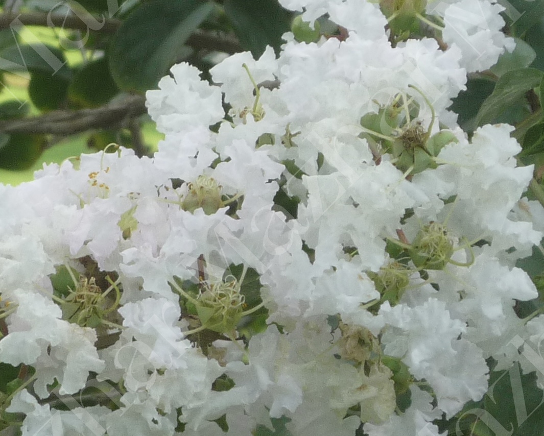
**Determine the distance from the white flower at (x=184, y=101) to the green seed pod at (x=398, y=373).**
That's roughly 7.5 cm.

**3 cm wide hole, the white flower at (x=184, y=101) pass or not
(yes/no)**
yes

**How far away does the green seed pod at (x=398, y=373) sit from the point where this was shot?**
Roughly 22.1 cm.

